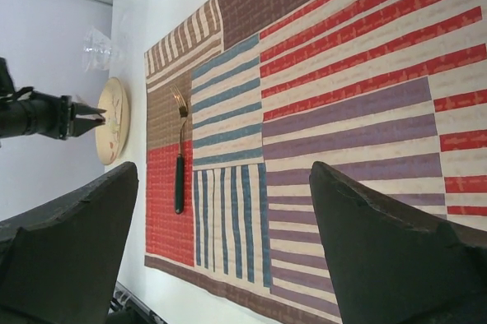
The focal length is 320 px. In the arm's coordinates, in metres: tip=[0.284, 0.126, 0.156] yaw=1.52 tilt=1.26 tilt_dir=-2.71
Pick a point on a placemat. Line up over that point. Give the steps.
Placemat: pixel (338, 56)
Going straight down, the gripper lands at: (388, 165)
Offset right in the picture ~ -0.040 m
Offset up in the picture ~ 0.095 m
Picture right, in the arm's axes = (cos(yaw), sin(yaw)) = (cos(1.52), sin(1.52)) = (0.051, 0.999)
Picture up, in the arm's axes = (-sin(yaw), cos(yaw)) = (-0.999, 0.051)
Move = offset right * picture right + offset up * picture up = -0.040 * (0.051, 0.999) + 0.095 * (-0.999, 0.051) = (-0.097, -0.035) m
New position = tip + move = (0.284, 0.126) + (-0.097, -0.035) = (0.187, 0.091) m
Length of the move = sqrt((-0.097)**2 + (-0.035)**2) = 0.103 m
Lined up before the move (within 0.02 m)? 0.103 >= 0.02, so no
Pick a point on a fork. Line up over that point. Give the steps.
Fork: pixel (180, 102)
Going straight down, the gripper lands at: (388, 165)
Offset right in the picture ~ -0.315 m
Offset up in the picture ~ 0.098 m
Picture right, in the arm's axes = (cos(yaw), sin(yaw)) = (cos(1.52), sin(1.52)) = (0.051, 0.999)
Picture up, in the arm's axes = (-sin(yaw), cos(yaw)) = (-0.999, 0.051)
Move = offset right * picture right + offset up * picture up = -0.315 * (0.051, 0.999) + 0.098 * (-0.999, 0.051) = (-0.114, -0.310) m
New position = tip + move = (0.284, 0.126) + (-0.114, -0.310) = (0.170, -0.184) m
Length of the move = sqrt((-0.114)**2 + (-0.310)**2) = 0.330 m
Lined up before the move (within 0.02 m)? 0.330 >= 0.02, so no
